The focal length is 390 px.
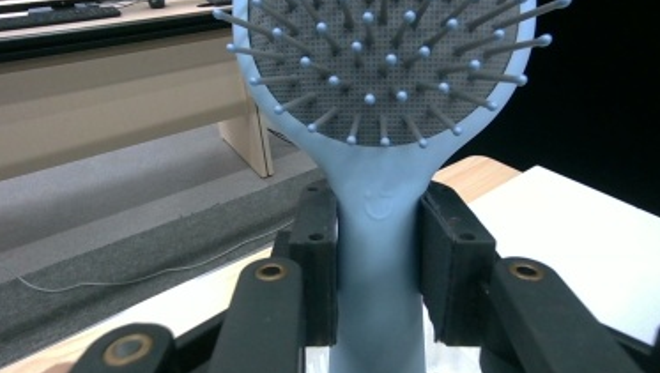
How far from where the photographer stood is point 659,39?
684 millimetres

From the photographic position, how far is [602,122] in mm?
798

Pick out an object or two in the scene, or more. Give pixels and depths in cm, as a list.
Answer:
- blue hairbrush (384, 78): 8.4 cm

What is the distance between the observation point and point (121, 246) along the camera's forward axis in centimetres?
147.9

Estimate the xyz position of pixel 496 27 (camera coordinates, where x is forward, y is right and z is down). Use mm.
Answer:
(80, 36, -34)

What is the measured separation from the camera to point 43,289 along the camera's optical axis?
1316mm

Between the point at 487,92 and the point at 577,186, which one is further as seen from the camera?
the point at 577,186

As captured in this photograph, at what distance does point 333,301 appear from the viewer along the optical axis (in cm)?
8.1

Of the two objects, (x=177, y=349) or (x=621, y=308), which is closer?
(x=177, y=349)

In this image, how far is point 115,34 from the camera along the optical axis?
2.805ft

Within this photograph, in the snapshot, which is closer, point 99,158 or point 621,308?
point 621,308

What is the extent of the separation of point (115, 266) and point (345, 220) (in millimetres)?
1531

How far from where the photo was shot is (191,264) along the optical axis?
138.6 centimetres

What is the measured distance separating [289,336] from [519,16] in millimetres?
74

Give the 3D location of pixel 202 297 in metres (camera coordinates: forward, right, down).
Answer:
(0.395, -0.129, 0.113)

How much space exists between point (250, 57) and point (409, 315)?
7.3 cm

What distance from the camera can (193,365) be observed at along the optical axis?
67mm
